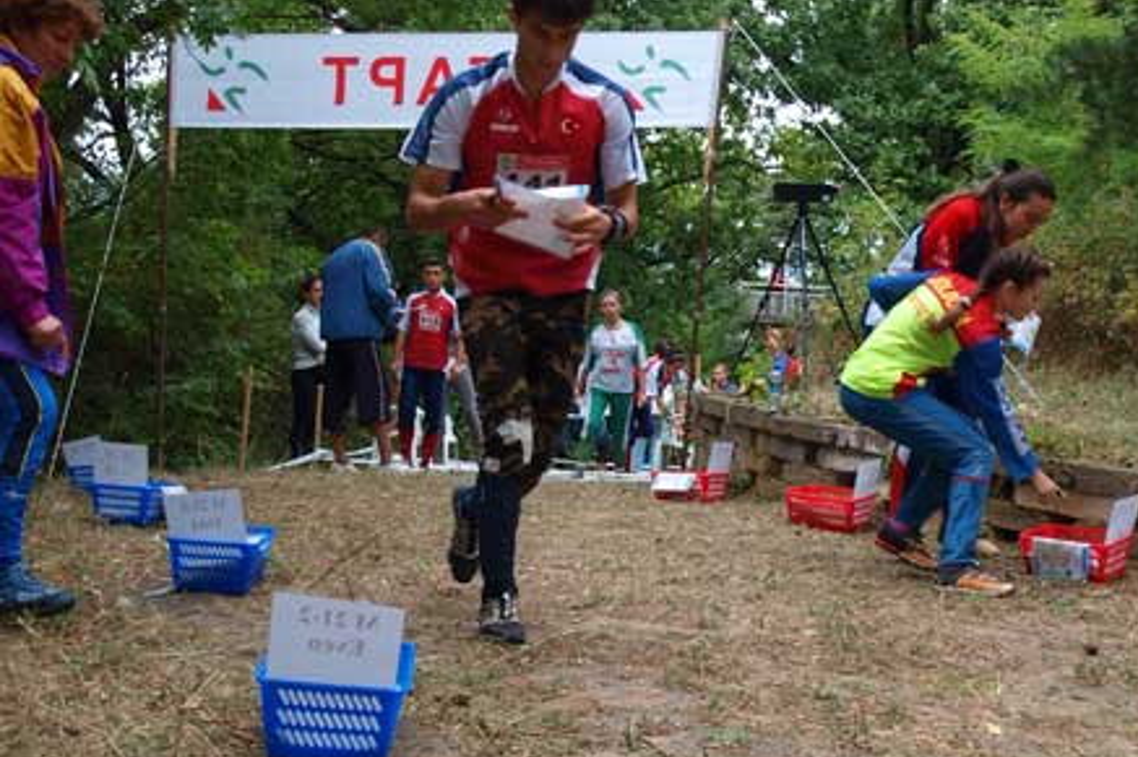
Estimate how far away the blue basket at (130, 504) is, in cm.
645.3
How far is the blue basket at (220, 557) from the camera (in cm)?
464.5
